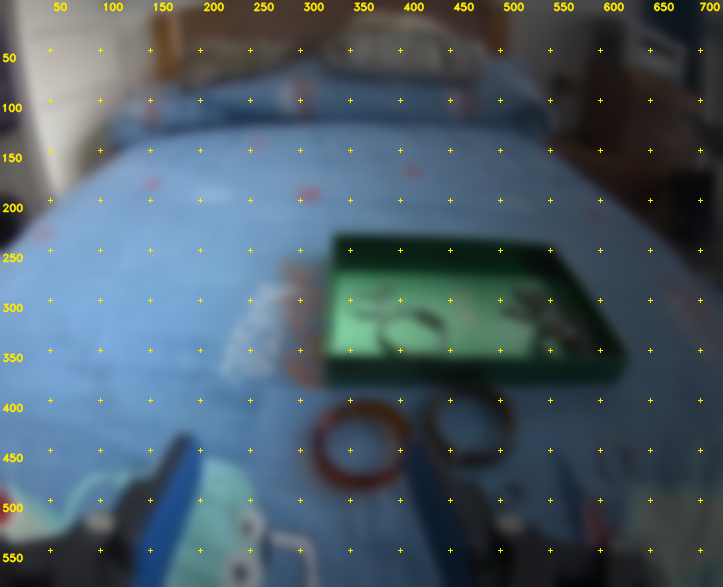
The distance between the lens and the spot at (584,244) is 60.7 cm.
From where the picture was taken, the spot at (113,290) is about 45.8 cm away.
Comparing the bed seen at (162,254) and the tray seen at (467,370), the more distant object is the bed.
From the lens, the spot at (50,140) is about 108.5 cm away.
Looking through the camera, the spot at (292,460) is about 28.1 cm away.
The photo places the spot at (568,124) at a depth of 174.1 cm.
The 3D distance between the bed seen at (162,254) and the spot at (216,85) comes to 94.6 cm.
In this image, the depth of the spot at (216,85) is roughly 118.8 cm.
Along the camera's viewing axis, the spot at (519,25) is 149.0 cm out.
